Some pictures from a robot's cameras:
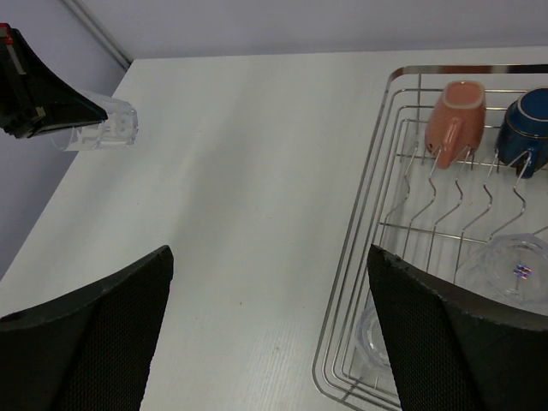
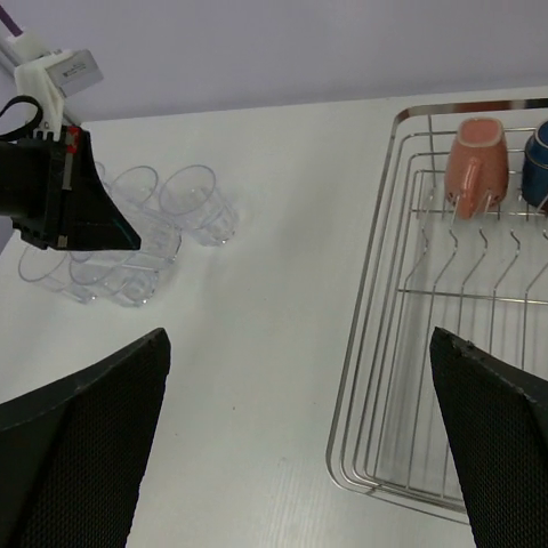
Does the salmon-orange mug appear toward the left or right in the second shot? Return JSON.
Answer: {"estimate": "right"}
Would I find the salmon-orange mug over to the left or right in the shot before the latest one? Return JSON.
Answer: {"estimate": "right"}
